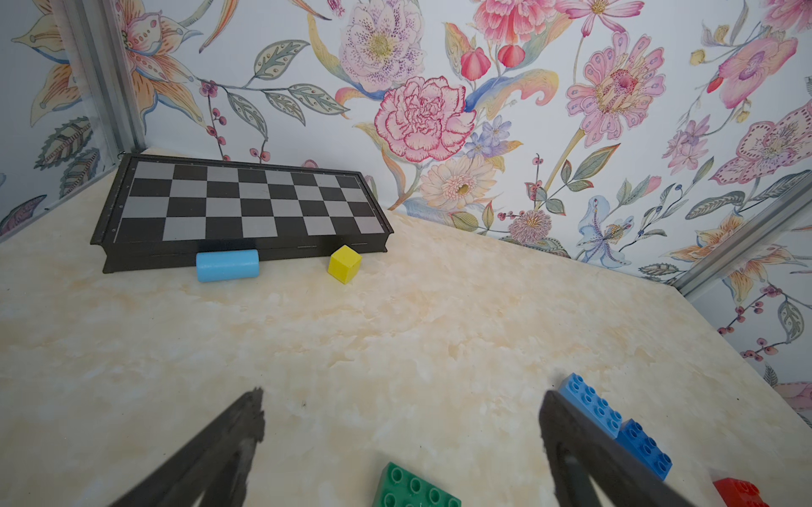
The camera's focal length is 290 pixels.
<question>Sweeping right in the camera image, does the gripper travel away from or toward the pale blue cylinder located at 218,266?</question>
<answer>away from</answer>
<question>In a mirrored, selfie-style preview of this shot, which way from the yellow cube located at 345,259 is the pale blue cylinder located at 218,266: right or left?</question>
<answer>right</answer>
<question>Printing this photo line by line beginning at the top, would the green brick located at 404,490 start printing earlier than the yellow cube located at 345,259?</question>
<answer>no</answer>
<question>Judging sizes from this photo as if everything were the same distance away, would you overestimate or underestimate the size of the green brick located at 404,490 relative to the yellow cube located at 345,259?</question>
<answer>overestimate</answer>
